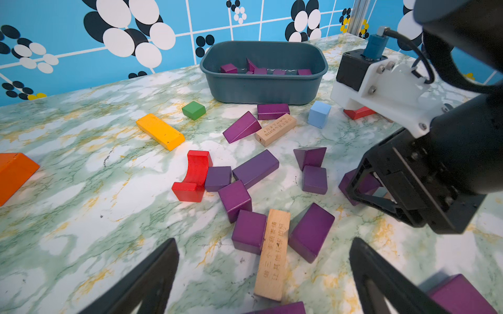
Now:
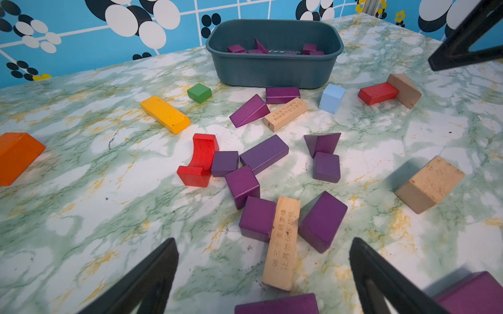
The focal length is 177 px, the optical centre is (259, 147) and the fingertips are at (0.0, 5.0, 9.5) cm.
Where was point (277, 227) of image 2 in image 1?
[268, 239]
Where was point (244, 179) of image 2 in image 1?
[237, 194]
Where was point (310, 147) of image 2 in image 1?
[299, 160]
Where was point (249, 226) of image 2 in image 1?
[241, 239]
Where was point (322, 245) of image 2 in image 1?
[310, 255]
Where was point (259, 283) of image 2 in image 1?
[251, 294]
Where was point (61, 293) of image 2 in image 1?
[54, 313]
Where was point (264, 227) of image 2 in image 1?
[256, 239]
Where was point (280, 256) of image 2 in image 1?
[271, 267]
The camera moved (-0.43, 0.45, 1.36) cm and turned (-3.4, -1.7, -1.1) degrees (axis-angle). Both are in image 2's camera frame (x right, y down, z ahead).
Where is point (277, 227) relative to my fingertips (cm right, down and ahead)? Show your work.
Match in image 1: (268, 239)
Lens distortion: small
With the camera's turn undone = (268, 239) rotated by (3.4, 1.7, 1.1) degrees = (271, 226)
Shift in x = 271 − 277 = -6 px, too small to triangulate
Estimated depth ≈ 17.4 cm
Right of the camera ≈ 1.7 cm
Down from the camera ≈ 7.4 cm
From the fingertips = (right, down, depth) − fingertips = (1.7, 7.4, 17.4) − (0.0, 5.0, 9.5) = (1.7, 2.4, 7.9) cm
Between the fingers? no
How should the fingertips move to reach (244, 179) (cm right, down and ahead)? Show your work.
Match in image 1: (237, 194)
Lens distortion: small
With the camera's turn undone = (237, 194) rotated by (3.4, 1.7, 1.1) degrees = (242, 182)
Shift in y = 182 − 179 = 3 px, too small to triangulate
Estimated depth ≈ 19.0 cm
Right of the camera = (x − centre x) × depth ÷ focal length = (244 − 259) × 19.0 ÷ 177 = -1.6 cm
Down from the camera = (y − centre y) × depth ÷ focal length = (179 − 147) × 19.0 ÷ 177 = 3.4 cm
From the fingertips = (right, down, depth) − fingertips = (-1.6, 3.4, 19.0) − (0.0, 5.0, 9.5) = (-1.6, -1.6, 9.5) cm
Between the fingers? no
